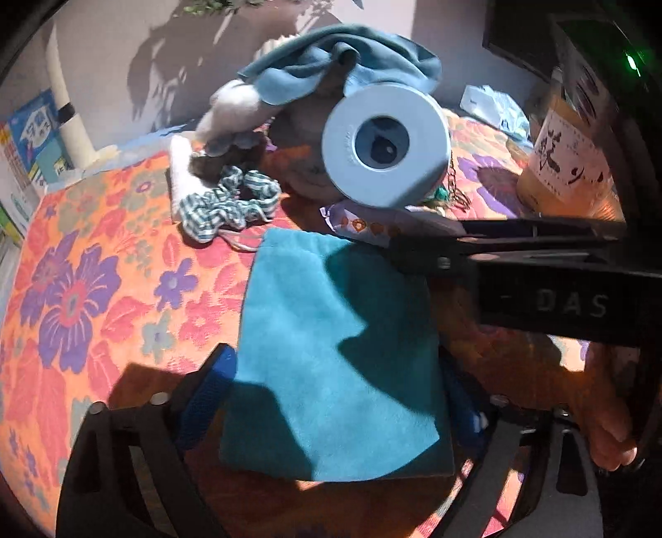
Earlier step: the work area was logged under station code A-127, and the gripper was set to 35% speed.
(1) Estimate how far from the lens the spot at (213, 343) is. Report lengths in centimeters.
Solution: 11.4
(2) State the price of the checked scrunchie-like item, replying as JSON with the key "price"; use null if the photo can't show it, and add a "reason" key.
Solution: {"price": null, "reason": "The photo can't show what it cost"}
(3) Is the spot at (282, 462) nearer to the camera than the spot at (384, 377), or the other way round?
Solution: spot at (282, 462)
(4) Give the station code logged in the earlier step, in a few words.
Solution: Station code A-127
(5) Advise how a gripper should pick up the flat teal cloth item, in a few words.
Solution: Pinch a fold or edge gently
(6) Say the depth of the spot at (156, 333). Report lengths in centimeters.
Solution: 11.5
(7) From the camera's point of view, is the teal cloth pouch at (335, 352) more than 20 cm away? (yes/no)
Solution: No.
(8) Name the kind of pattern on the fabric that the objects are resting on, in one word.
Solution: Floral
